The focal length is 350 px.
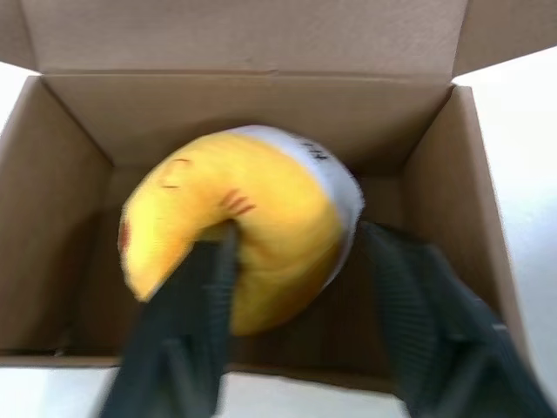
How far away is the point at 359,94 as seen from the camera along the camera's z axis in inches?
4.73

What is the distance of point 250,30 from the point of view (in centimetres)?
11.0

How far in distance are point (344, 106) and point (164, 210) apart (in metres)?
0.073

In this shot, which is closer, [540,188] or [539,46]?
[539,46]

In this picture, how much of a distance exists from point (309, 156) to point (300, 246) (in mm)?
27

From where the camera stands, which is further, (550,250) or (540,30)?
(550,250)

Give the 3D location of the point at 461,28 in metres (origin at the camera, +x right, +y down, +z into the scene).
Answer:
(0.057, -0.057, 0.105)

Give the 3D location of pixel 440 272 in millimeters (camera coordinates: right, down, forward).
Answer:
(33, 13, 69)

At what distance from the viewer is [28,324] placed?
113 millimetres

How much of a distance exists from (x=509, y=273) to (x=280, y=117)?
88mm

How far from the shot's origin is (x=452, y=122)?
114mm

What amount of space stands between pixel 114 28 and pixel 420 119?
11.2 centimetres

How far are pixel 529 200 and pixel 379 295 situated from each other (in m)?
0.110

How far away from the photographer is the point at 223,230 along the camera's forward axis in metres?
0.096

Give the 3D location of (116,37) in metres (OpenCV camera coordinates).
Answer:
(-0.054, -0.058, 0.114)

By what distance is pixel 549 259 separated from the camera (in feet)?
0.454

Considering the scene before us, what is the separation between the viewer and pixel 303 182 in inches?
3.79

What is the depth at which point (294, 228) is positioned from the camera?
0.097 metres

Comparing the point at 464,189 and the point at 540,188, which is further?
the point at 540,188

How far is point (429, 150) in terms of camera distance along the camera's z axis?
0.130 meters

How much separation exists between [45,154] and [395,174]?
0.143 m
